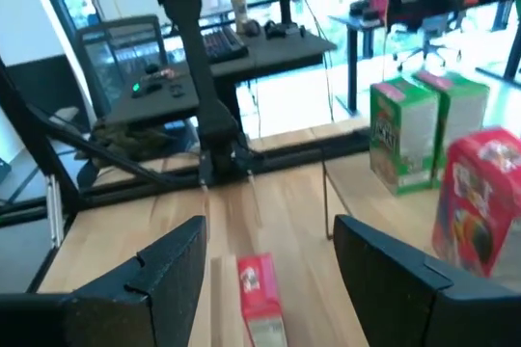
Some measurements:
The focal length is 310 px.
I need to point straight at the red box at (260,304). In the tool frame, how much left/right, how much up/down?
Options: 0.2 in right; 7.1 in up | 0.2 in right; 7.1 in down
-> 0.2 in right; 7.1 in down
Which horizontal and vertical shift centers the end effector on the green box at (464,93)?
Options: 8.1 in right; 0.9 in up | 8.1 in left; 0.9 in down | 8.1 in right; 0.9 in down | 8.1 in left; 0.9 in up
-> 8.1 in right; 0.9 in up
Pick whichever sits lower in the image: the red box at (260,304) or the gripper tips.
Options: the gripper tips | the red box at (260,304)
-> the red box at (260,304)
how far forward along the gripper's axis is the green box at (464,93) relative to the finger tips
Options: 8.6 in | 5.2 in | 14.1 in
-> 8.6 in
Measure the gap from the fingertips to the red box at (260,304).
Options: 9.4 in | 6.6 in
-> 9.4 in
